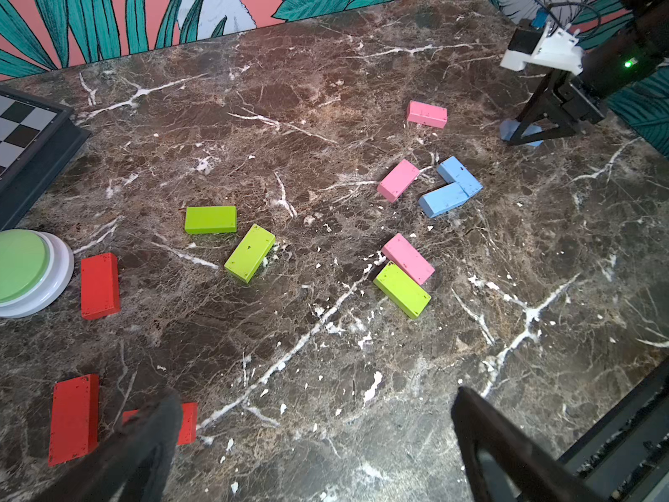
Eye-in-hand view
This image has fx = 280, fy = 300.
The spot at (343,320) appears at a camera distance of 32.1 cm.
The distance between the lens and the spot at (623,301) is 39.0 cm.
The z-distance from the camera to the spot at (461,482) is 28.2 cm.
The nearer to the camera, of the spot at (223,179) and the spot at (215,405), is the spot at (215,405).
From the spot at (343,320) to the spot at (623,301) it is 36.9 cm.
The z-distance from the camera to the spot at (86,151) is 34.8 cm.
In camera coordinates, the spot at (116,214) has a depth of 32.2 cm.
